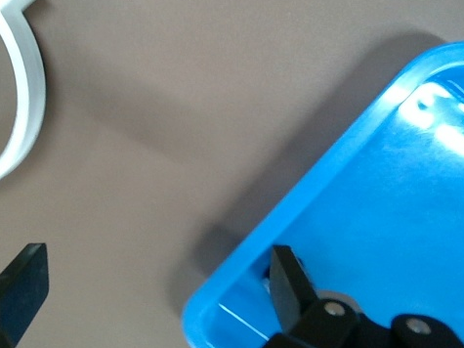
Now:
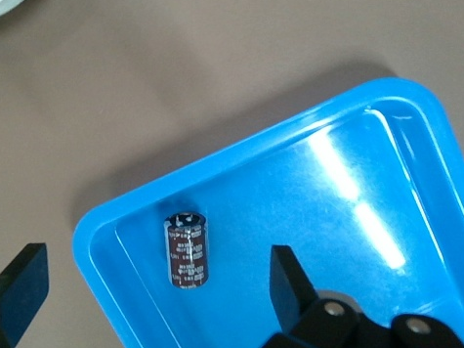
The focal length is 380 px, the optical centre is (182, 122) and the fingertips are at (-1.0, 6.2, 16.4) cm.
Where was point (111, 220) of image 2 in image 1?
[215, 298]
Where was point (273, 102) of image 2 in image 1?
[317, 118]
